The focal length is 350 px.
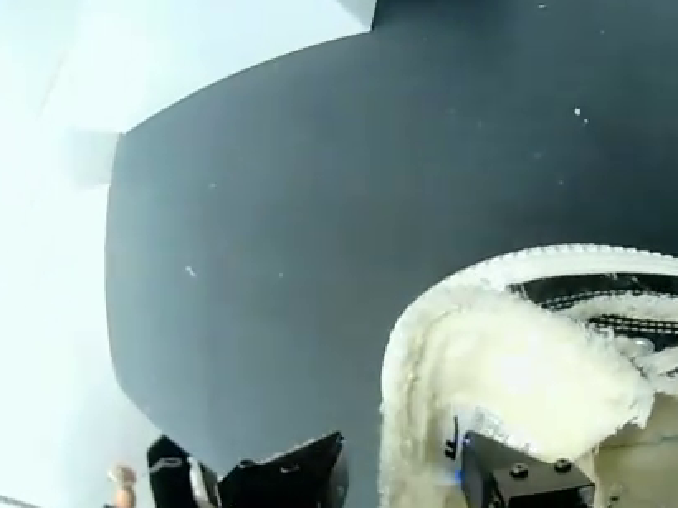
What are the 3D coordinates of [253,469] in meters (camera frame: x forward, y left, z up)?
(0.085, 0.027, -0.059)

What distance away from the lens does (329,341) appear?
204 millimetres

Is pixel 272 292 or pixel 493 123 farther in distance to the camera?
pixel 272 292

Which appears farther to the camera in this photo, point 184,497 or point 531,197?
point 184,497

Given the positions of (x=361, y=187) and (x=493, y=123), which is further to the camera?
(x=361, y=187)

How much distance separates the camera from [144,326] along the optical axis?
1.104 ft

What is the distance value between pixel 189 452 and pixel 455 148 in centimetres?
37.8

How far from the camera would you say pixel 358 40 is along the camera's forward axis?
194mm

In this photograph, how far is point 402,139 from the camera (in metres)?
0.178

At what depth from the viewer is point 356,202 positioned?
0.193 meters

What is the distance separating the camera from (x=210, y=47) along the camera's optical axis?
213 mm

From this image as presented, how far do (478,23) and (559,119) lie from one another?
74mm

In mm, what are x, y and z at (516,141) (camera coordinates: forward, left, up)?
(147, -82, 58)

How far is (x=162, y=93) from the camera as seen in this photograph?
295 millimetres

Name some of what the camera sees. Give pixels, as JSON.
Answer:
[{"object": "folded-up tongue", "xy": [534, 388]}]

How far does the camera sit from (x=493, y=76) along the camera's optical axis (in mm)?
152

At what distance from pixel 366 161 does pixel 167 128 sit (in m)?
0.234

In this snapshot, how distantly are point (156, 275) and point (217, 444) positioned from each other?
0.170 metres
